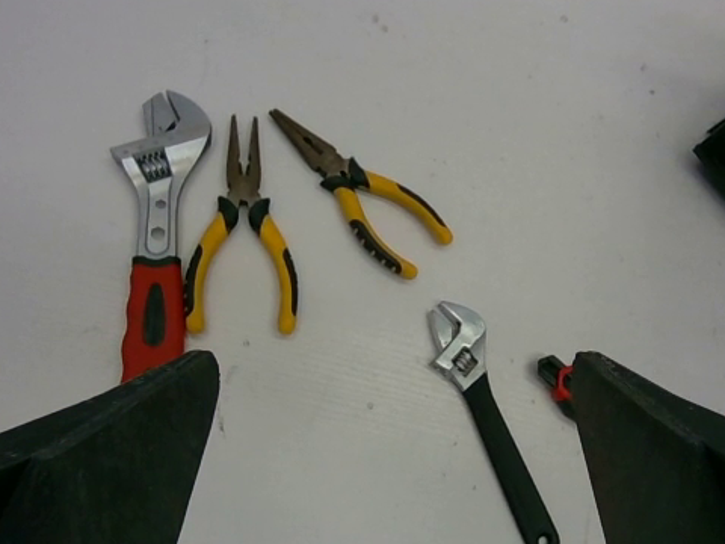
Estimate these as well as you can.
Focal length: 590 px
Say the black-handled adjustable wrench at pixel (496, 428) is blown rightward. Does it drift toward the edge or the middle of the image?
The edge
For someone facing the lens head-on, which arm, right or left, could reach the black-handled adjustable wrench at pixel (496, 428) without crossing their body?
Left
